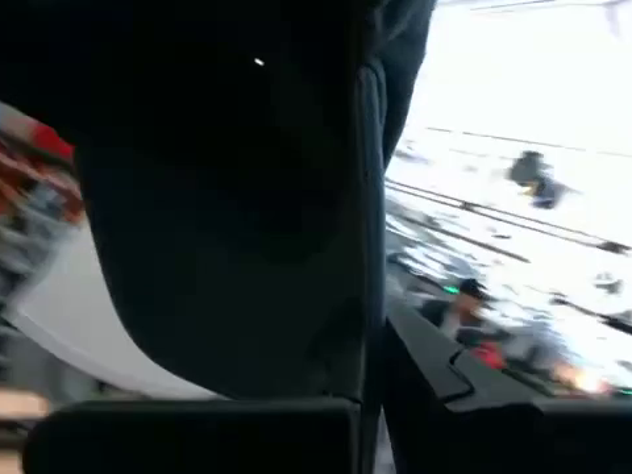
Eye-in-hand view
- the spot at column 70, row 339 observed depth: 0.43 m
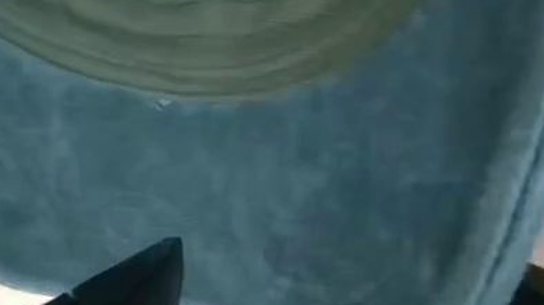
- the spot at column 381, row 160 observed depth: 0.11 m
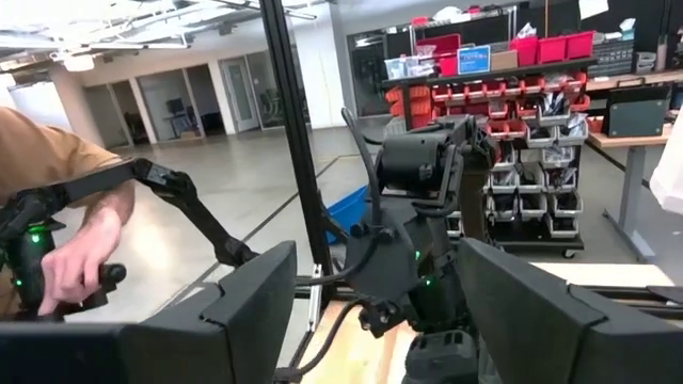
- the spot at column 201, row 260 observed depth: 2.98 m
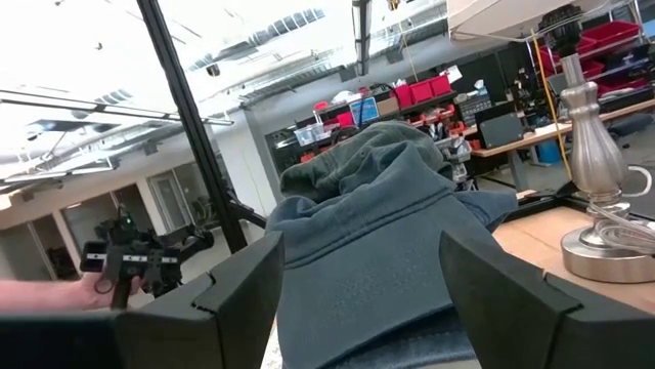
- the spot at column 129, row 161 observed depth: 5.39 m
